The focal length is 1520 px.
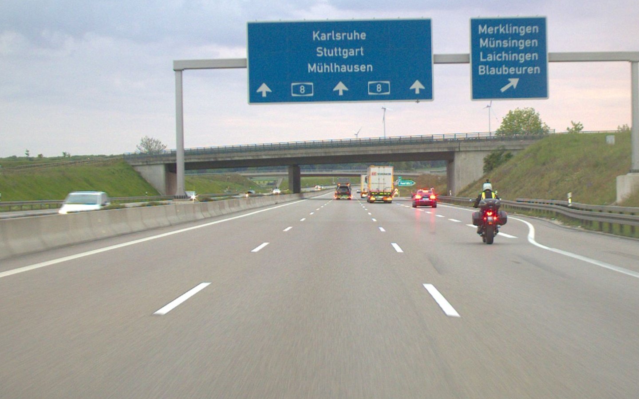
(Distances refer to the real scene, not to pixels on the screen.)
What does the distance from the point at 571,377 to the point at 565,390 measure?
853mm

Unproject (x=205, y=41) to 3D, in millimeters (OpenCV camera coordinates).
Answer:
(-5562, -7675, 74427)

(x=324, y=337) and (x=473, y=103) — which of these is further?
(x=473, y=103)

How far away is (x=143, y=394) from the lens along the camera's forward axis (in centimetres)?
1117

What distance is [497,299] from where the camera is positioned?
2050 cm

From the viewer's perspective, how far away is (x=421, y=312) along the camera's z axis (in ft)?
60.2

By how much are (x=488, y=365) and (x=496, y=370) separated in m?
0.41

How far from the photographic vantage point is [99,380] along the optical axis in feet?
39.3

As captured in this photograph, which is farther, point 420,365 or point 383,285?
point 383,285

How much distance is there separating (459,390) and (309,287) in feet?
37.7

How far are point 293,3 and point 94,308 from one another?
56.7m

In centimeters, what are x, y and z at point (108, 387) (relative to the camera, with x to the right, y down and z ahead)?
(-160, 141, 1155)

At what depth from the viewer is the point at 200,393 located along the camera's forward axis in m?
11.2

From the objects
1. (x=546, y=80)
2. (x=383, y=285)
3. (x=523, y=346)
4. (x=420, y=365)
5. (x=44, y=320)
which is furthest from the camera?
(x=546, y=80)

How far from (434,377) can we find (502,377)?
0.56 m

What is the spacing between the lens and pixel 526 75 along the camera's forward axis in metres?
74.3

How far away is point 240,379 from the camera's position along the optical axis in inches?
475

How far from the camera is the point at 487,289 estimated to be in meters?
22.7

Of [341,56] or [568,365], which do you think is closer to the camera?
[568,365]

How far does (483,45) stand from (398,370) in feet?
205

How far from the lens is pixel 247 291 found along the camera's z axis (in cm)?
2192

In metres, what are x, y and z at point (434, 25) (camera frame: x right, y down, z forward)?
(5.63, -8.45, 74.40)

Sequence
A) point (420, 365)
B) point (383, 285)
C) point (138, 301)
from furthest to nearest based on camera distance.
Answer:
point (383, 285)
point (138, 301)
point (420, 365)
